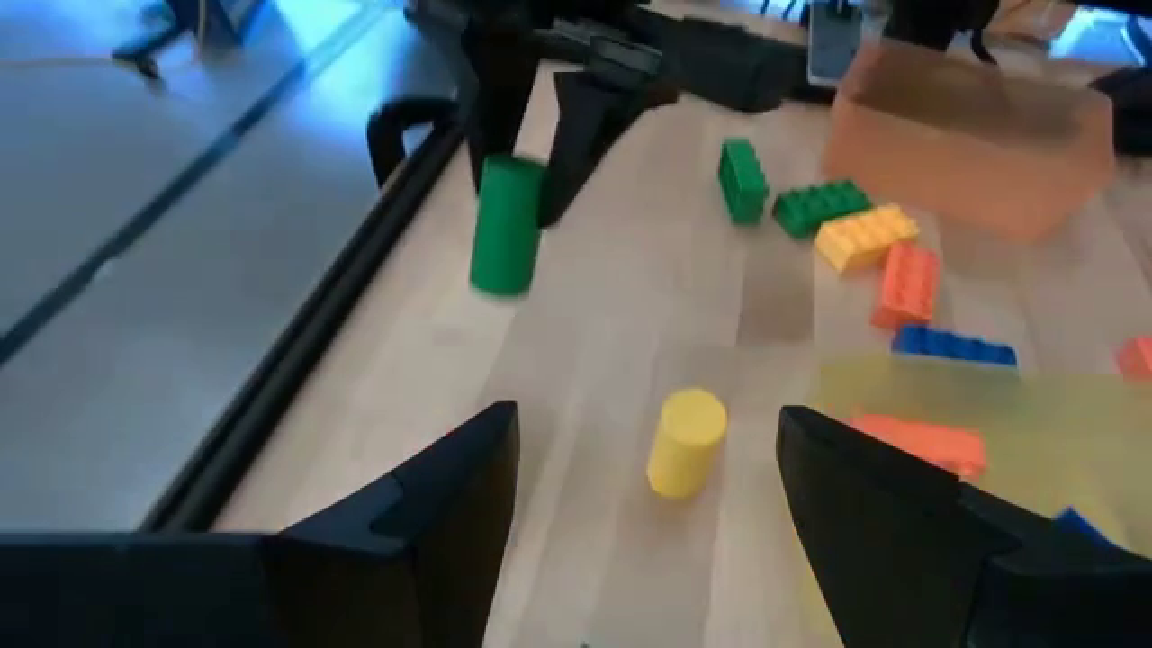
I'm curious how wide the yellow cylinder block is. A rough figure will do.
Answer:
1 in.
Let me know the depth of the yellow cylinder block.
A) 15 in
B) 10 in
Answer:
B
